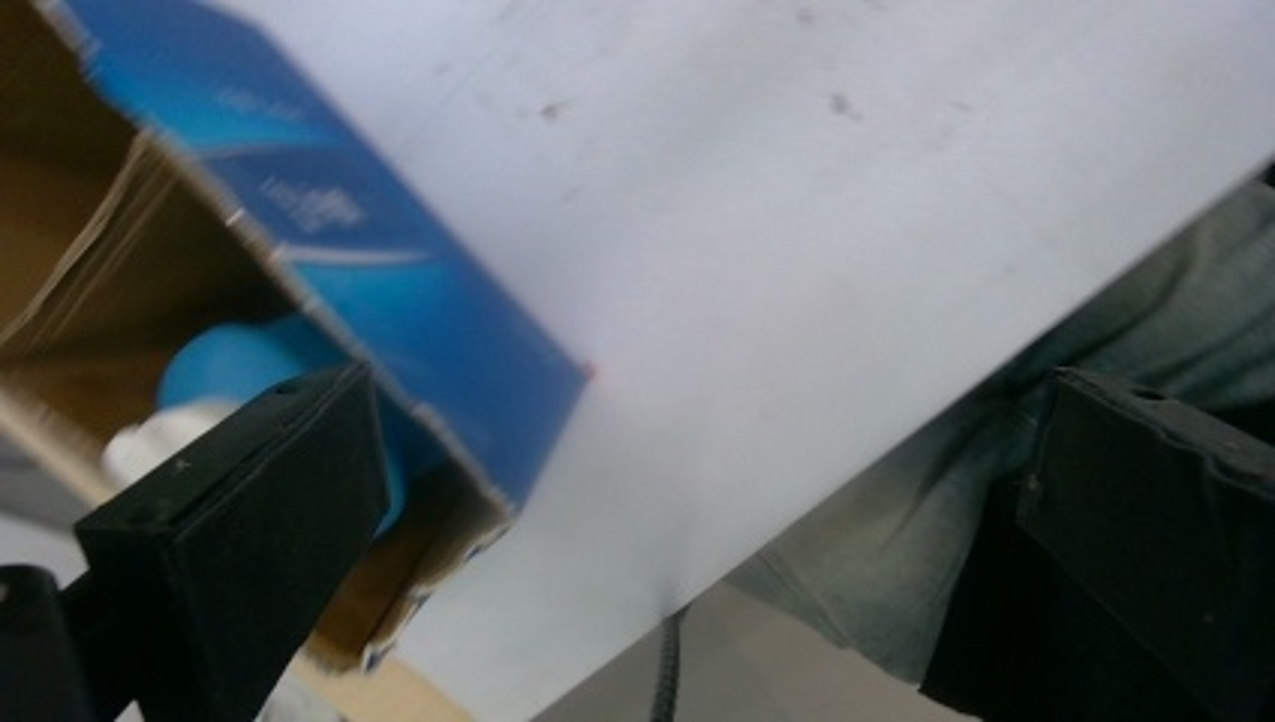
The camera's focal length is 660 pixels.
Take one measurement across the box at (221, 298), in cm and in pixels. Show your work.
Physical span ~ 18.3 cm
Endpoints: (53, 467), (370, 150)
Span in pixels = sqrt((370 - 53)**2 + (467 - 150)**2) = 448 px
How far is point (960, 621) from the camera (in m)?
0.487
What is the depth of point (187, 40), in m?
0.241
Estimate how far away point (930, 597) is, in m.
0.496
